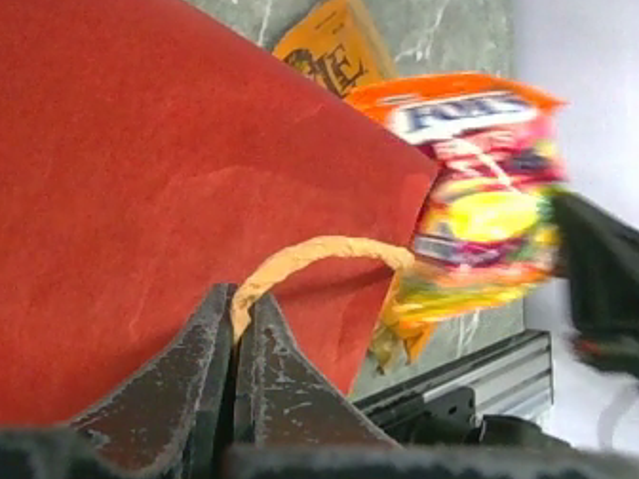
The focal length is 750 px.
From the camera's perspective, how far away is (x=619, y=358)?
42.5 cm

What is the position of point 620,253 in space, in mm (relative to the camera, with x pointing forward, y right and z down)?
(426, 168, 8)

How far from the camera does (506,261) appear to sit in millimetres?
467

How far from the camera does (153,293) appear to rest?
0.653ft

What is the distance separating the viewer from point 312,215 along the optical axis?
207mm

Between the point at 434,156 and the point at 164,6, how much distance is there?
251 mm

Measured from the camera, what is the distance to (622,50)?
0.85 metres

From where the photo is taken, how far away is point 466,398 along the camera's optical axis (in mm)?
808

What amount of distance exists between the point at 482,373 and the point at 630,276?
439 millimetres

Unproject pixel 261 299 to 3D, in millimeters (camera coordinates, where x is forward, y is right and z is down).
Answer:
(133, -10, 11)

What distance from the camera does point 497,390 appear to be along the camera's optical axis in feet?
2.84

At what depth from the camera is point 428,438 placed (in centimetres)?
72.7

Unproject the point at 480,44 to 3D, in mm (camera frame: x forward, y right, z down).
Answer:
(824, 176, -215)

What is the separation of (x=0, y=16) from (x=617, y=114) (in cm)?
76.8

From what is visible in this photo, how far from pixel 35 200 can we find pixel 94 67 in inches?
1.90

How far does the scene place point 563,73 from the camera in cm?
89.9

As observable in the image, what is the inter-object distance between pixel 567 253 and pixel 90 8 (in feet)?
1.05
